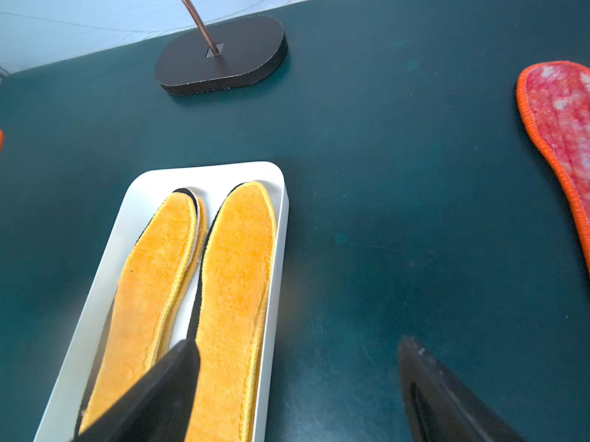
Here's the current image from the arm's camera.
Find: distance between gripper tips and the red white-speckled fabric insole at (580, 120). Answer: Roughly 32.3 cm
